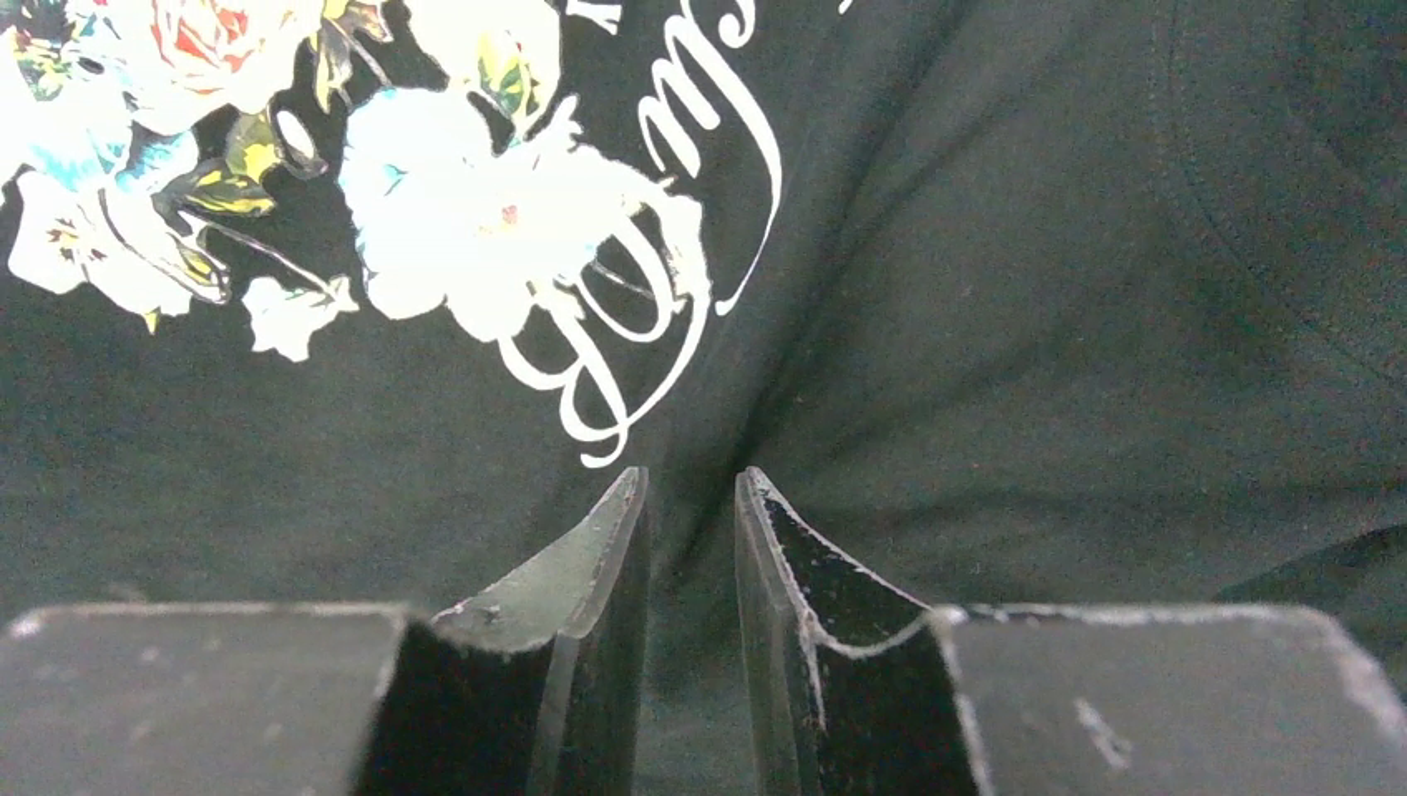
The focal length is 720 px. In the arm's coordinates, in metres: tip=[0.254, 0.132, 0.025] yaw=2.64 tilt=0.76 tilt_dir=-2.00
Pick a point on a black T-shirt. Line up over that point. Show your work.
Black T-shirt: at (994, 291)
Spot straight below the gripper: (695, 471)
Error right in the image ~ 0.060 m
Error up in the image ~ 0.039 m
Image right, in the arm's axes = (cos(yaw), sin(yaw)) = (cos(2.64), sin(2.64)) = (-0.877, 0.481)
Image up, in the arm's axes = (-sin(yaw), cos(yaw)) = (-0.481, -0.877)
Move = error right * image right + error up * image up = 0.060 * (-0.877, 0.481) + 0.039 * (-0.481, -0.877) = (-0.071, -0.005) m
New position = tip + move = (0.254, 0.132) + (-0.071, -0.005) = (0.183, 0.127) m
Distance to move = sqrt((-0.071)**2 + (-0.005)**2) = 0.071 m
Lined up before moving (within 0.02 m)? 0.071 >= 0.02, so no
